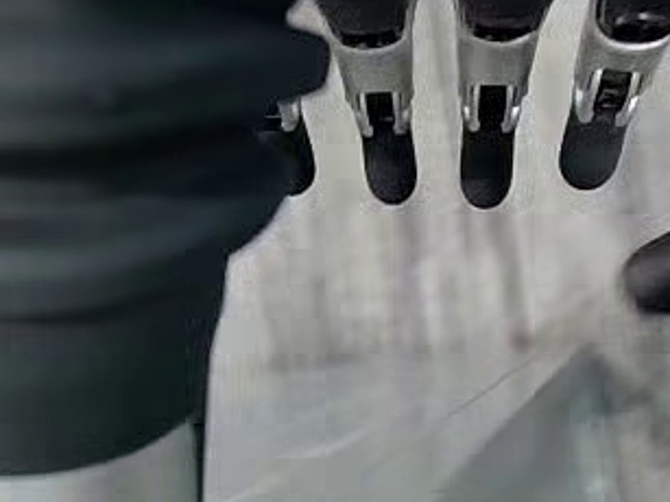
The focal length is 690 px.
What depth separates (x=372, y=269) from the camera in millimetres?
657

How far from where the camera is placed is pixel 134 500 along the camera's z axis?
6.3cm

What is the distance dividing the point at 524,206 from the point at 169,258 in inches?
22.44

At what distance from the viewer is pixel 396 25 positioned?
141mm

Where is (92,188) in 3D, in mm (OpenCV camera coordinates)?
(-17, -4, 53)

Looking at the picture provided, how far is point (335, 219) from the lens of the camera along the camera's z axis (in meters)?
0.673

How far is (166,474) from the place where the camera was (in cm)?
6.5

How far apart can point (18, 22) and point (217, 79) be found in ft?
0.045

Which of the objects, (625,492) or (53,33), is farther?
(625,492)

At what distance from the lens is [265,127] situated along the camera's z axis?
6.5 centimetres

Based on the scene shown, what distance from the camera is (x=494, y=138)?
178mm

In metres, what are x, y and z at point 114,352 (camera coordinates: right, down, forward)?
(-0.018, 0.008, 0.058)

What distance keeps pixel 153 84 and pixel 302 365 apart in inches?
25.35

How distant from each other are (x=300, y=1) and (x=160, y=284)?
2.7 centimetres

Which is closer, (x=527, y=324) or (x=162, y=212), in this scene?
(x=162, y=212)

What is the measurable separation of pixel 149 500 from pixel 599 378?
56.1cm

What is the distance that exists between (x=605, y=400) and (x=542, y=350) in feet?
0.229

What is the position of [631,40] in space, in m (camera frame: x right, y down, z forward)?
(0.056, -0.040, 0.131)

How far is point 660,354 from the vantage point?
0.542 metres

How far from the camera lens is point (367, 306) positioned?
657mm
